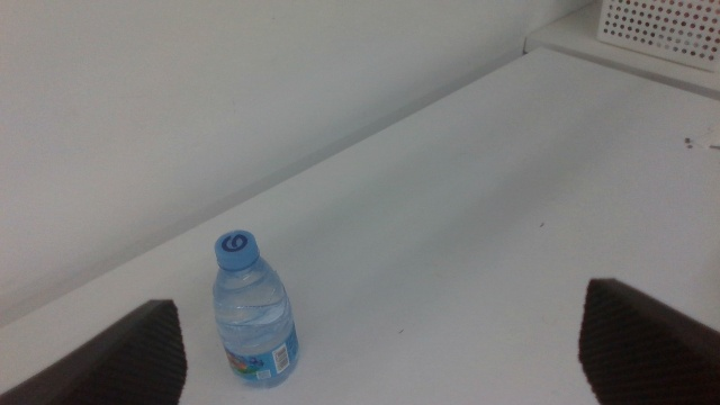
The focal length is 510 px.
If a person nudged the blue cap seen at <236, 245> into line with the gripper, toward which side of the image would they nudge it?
right

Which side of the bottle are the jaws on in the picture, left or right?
right

